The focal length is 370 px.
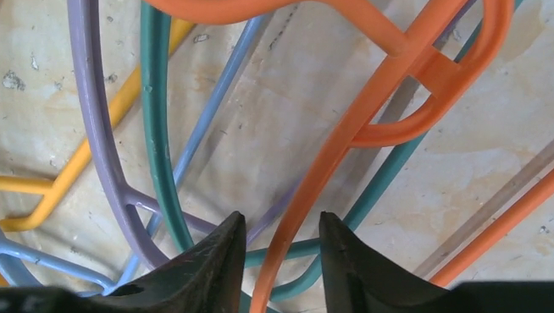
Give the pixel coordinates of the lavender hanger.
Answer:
(88, 90)

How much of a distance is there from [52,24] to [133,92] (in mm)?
39

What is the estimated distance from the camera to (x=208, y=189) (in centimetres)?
16.8

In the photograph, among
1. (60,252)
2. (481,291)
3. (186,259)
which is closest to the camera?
(481,291)

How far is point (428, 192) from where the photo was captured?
15.5 cm

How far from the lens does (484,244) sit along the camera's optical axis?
161 mm

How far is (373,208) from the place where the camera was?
162mm

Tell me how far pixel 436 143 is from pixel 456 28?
0.04 m

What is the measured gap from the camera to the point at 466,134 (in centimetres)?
14.2

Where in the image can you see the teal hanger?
(153, 131)

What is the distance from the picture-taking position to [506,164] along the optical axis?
0.14 metres

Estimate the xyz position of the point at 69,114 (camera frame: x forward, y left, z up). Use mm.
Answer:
(161, 89, 18)

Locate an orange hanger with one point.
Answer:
(325, 174)

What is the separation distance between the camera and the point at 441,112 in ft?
0.37

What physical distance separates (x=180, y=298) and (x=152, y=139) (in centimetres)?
7.3

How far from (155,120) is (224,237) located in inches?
1.78

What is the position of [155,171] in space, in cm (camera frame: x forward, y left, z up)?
(13.3, 4.3, -0.5)

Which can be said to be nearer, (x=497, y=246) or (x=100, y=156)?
(x=100, y=156)

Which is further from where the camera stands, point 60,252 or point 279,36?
point 60,252

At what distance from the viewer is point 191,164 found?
16.4 centimetres
